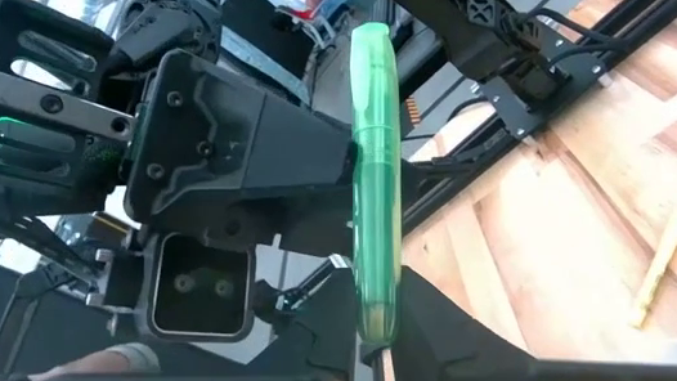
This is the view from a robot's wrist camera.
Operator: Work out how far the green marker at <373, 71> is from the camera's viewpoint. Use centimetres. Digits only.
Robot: 10.3
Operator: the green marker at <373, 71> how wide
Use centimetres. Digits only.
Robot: 1.1
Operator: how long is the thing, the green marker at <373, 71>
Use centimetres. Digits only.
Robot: 8.0
